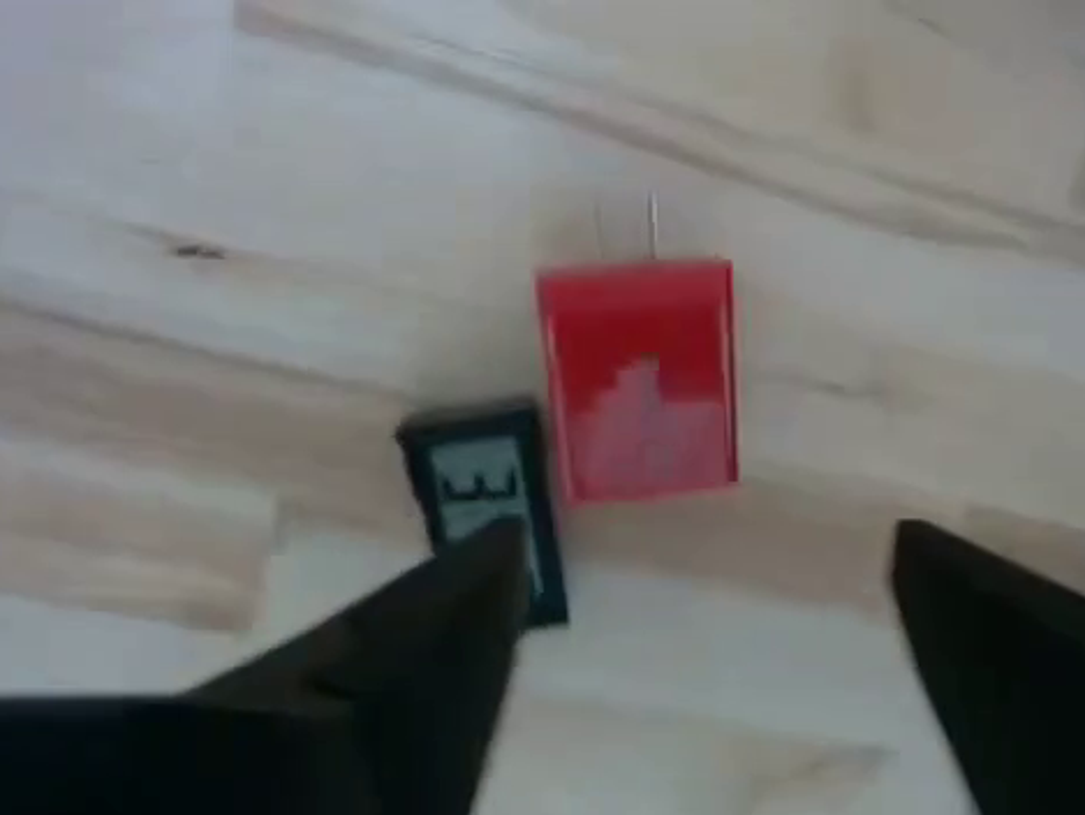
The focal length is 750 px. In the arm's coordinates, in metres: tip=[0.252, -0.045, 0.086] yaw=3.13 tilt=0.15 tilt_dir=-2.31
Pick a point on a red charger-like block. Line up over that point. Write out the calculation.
Red charger-like block: at (637, 316)
Where the gripper would land: (642, 397)
Offset right in the image ~ -0.005 m
Offset up in the image ~ 0.027 m
Image right, in the arm's axes = (cos(yaw), sin(yaw)) = (cos(3.13), sin(3.13)) = (-1.000, 0.012)
Image up, in the arm's axes = (-sin(yaw), cos(yaw)) = (-0.012, -1.000)
Move = offset right * image right + offset up * image up = -0.005 * (-1.000, 0.012) + 0.027 * (-0.012, -1.000) = (0.005, -0.027) m
Target = tip + move = (0.252, -0.045) + (0.005, -0.027) = (0.257, -0.072) m
Length of the move = sqrt(0.005**2 + (-0.027)**2) = 0.027 m
Lined up already (within 0.02 m)? 0.027 >= 0.02, so no
